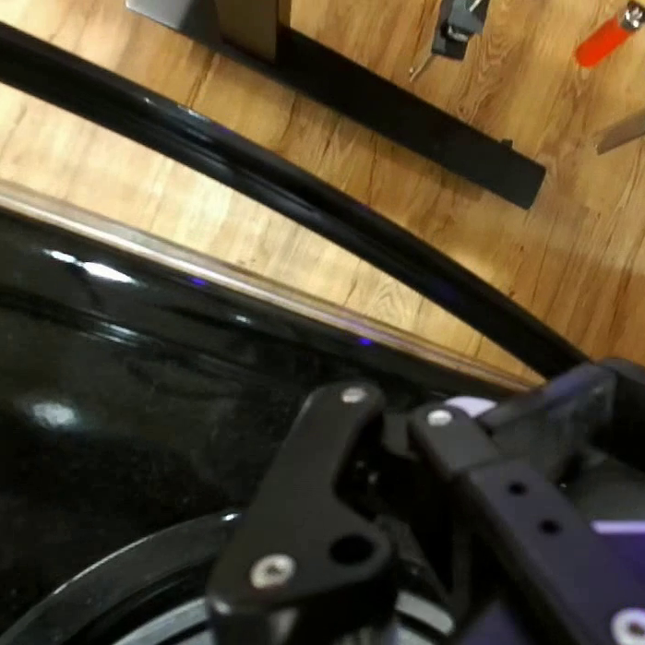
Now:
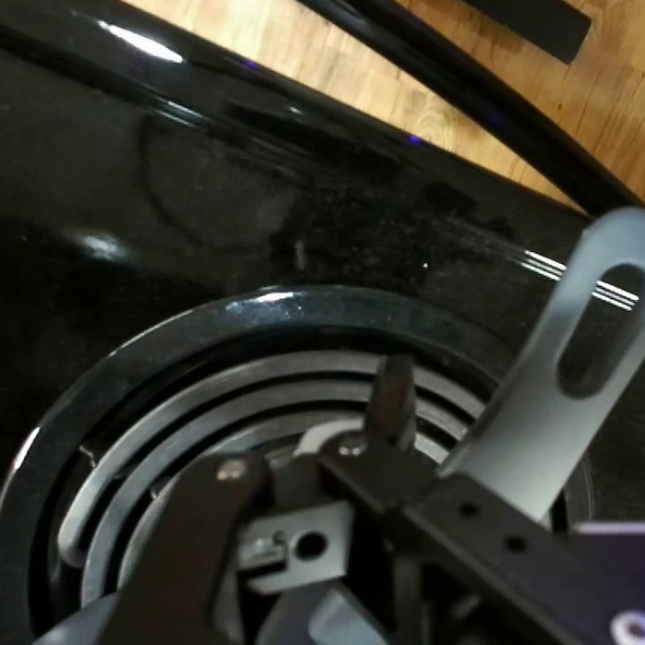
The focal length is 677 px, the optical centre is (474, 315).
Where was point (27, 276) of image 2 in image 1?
out of view
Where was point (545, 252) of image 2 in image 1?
hidden
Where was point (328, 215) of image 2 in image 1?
[279, 423]
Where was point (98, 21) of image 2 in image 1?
[49, 256]
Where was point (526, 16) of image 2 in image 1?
[484, 168]
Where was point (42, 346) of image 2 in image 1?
out of view
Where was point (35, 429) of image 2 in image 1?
out of view
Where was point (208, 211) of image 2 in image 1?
[154, 430]
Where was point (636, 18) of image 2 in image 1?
[587, 164]
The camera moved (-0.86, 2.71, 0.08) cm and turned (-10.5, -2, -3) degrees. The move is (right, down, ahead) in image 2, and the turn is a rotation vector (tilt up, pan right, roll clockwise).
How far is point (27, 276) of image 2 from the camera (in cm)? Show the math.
Same point in image 1: out of view, so can't triangulate
Estimated depth: about 22.9 cm
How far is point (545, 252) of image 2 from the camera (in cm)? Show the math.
Same point in image 1: hidden, so can't triangulate
Estimated depth: about 26.7 cm
